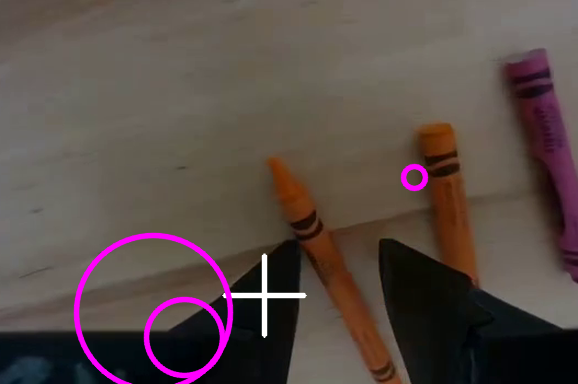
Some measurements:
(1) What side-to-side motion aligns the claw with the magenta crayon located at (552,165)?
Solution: Right by 0.060 meters.
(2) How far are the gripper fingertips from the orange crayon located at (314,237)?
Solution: 0.013 meters.
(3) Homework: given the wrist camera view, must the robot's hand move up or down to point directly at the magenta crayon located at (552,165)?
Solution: Up.
